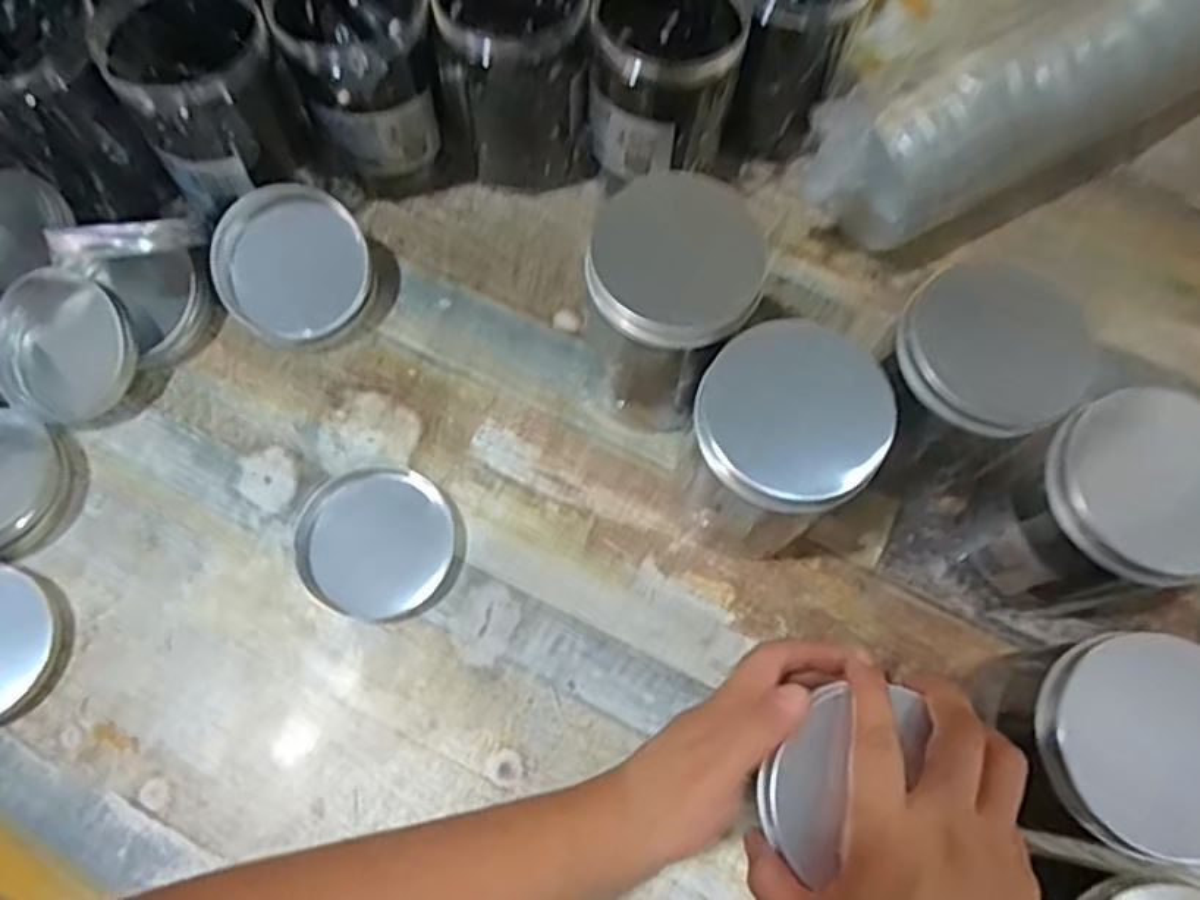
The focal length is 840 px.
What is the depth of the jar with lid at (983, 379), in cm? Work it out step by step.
Edges: (968, 261), (968, 475)
Real span ≈ 12.8 cm
Span in pixels = 475 - 261 = 214 px
Distance from the camera = focal length * real span / span in pixels = 840 * 12.8 / 214 = 50.2 cm
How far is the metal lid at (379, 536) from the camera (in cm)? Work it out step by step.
Edges: (293, 542), (466, 542)
Real span ≈ 10.9 cm
Span in pixels = 466 - 293 = 173 px
Distance from the camera = focal length * real span / span in pixels = 840 * 10.9 / 173 = 52.9 cm
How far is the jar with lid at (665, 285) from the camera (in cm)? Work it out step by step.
Edges: (672, 169), (672, 430)
Real span ≈ 15.7 cm
Span in pixels = 430 - 169 = 261 px
Distance from the camera = focal length * real span / span in pixels = 840 * 15.7 / 261 = 50.5 cm
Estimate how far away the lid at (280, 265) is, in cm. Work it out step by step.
Edges: (209, 262), (371, 262)
Real span ≈ 10.7 cm
Span in pixels = 371 - 209 = 162 px
Distance from the camera = focal length * real span / span in pixels = 840 * 10.7 / 162 = 55.5 cm
